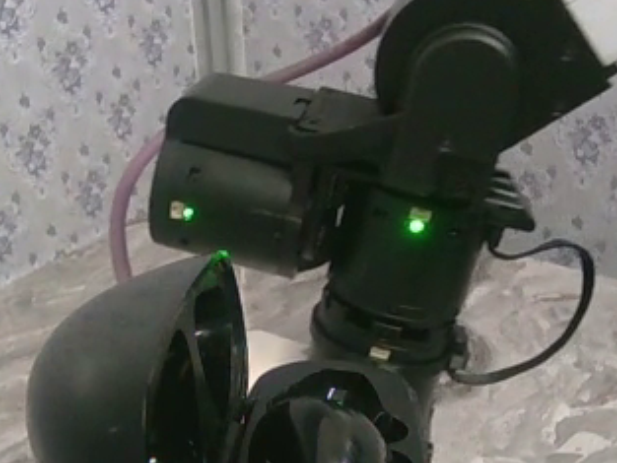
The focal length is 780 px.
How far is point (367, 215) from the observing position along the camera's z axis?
0.859ft

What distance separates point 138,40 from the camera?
823 mm

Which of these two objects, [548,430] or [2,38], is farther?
[2,38]

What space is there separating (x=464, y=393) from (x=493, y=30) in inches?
14.33

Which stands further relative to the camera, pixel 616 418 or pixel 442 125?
pixel 616 418

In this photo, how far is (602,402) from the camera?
1.725ft

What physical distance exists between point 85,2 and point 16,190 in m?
0.19

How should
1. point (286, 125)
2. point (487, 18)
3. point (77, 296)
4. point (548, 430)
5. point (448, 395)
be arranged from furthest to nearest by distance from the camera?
point (77, 296), point (448, 395), point (548, 430), point (286, 125), point (487, 18)

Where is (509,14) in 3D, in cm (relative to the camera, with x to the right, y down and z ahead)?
(5.7, -6.1, 22.2)

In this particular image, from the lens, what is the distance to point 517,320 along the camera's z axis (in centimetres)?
62.7

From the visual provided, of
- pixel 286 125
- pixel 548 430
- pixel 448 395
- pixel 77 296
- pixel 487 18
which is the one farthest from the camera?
pixel 77 296

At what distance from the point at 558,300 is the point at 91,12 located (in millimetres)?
512

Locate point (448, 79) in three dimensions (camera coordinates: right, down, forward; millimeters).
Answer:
(40, -43, 225)

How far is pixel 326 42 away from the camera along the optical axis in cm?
86.0

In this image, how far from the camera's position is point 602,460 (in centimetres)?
47.5

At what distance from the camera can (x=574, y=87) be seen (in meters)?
0.23

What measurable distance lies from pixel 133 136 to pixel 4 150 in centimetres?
16.8

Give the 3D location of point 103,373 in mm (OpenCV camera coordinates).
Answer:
(-19, 13, 71)

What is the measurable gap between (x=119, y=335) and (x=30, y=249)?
724 millimetres

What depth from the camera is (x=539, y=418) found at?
20.22 inches

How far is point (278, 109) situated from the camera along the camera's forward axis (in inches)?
10.01

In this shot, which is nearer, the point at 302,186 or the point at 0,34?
the point at 302,186

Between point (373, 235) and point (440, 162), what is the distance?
0.04 metres
